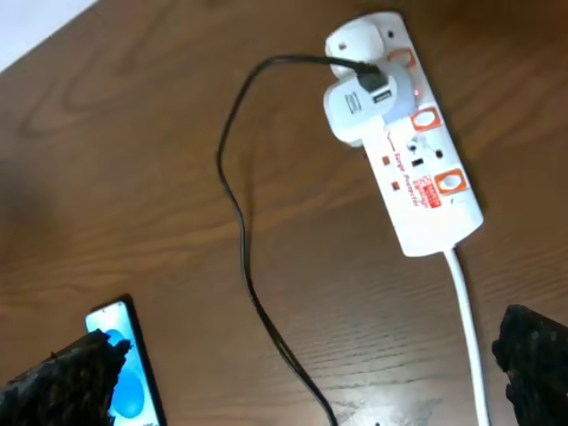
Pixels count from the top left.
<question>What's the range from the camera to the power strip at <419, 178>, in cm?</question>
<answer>The picture puts the power strip at <419, 178> at a depth of 30.0 cm.</answer>
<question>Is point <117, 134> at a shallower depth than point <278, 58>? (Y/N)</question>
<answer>N</answer>
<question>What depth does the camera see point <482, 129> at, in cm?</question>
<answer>The z-distance from the camera to point <482, 129> is 30.7 cm.</answer>
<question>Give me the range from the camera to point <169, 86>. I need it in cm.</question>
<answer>The depth of point <169, 86> is 43.6 cm.</answer>
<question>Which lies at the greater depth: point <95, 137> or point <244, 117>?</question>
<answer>Given point <95, 137> and point <244, 117>, the farther one from the lens is point <95, 137>.</answer>
